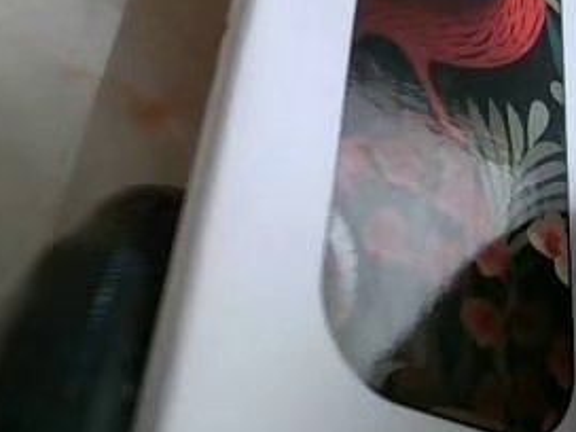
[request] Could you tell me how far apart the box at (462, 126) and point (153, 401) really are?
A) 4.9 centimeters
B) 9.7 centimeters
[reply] A
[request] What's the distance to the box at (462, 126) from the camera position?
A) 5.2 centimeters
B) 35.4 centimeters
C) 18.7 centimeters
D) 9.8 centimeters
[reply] D
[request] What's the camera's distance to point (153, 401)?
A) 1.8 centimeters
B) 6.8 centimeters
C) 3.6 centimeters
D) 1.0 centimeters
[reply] B
